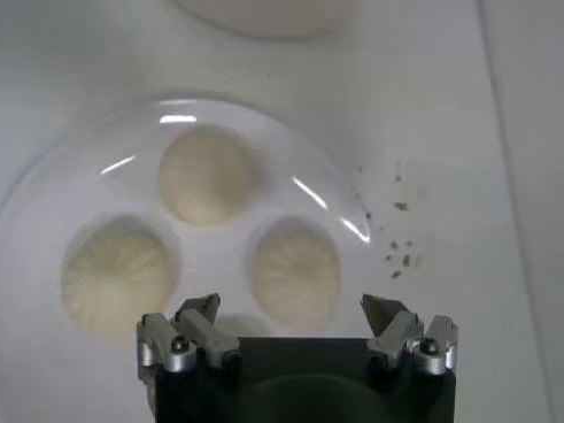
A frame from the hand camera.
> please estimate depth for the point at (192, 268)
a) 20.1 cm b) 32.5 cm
b
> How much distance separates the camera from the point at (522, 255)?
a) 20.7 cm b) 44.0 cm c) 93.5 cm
b
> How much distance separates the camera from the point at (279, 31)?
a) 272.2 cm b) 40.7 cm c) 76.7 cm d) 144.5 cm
b
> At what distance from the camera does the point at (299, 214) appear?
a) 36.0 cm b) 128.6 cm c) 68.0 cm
a
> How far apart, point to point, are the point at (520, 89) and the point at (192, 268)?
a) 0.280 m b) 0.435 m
b
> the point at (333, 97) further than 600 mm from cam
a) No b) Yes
a
